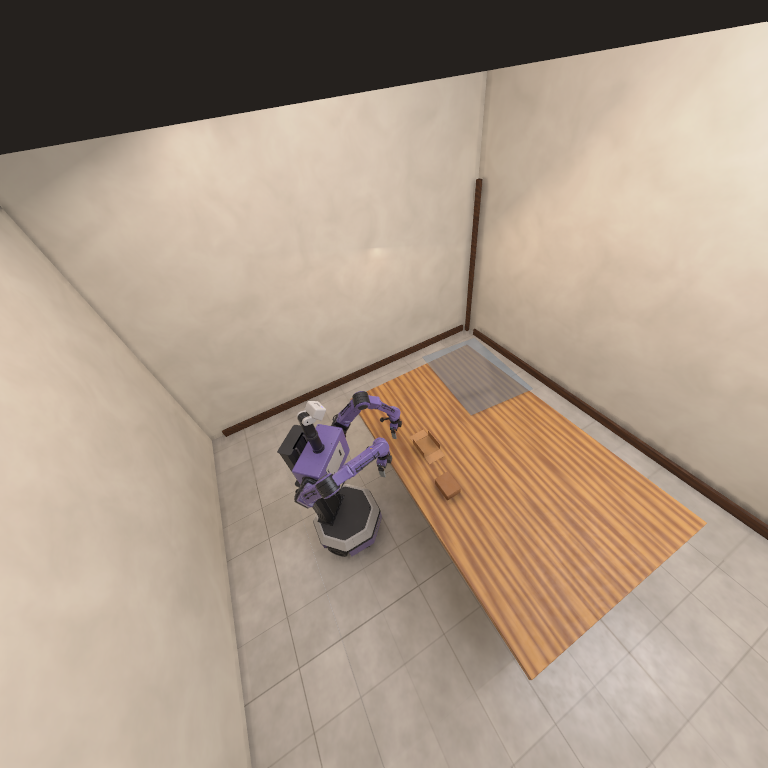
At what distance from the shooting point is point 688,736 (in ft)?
5.06

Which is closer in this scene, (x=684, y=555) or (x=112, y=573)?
(x=112, y=573)

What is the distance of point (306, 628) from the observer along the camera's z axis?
6.735ft

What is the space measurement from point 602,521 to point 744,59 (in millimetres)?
2343

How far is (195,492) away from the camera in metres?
2.44

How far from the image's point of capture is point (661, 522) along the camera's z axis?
1.58 meters

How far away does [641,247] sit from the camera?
6.814 feet

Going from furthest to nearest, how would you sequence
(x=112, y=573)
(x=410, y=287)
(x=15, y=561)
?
1. (x=410, y=287)
2. (x=112, y=573)
3. (x=15, y=561)

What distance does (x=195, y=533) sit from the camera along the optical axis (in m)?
2.17

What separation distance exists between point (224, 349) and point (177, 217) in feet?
3.64

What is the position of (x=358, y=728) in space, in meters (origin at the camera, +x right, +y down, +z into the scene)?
(-0.144, 1.951, 1.700)

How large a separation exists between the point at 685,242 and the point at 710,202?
22.3 cm

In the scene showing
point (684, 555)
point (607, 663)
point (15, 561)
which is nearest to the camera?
point (15, 561)

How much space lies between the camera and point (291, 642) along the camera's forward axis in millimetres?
2009

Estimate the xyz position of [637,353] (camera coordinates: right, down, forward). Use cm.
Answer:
(201.6, -24.3, 238.8)

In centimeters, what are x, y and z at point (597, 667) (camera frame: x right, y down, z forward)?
(124.7, 165.6, 175.4)

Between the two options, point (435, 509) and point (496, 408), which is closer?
point (435, 509)

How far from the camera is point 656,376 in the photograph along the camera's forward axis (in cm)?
233.4

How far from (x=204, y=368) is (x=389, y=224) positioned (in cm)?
223.6

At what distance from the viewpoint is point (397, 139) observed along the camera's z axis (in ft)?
8.19

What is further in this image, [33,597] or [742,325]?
[742,325]

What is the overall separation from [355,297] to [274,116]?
1512 mm

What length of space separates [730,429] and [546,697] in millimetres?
2093
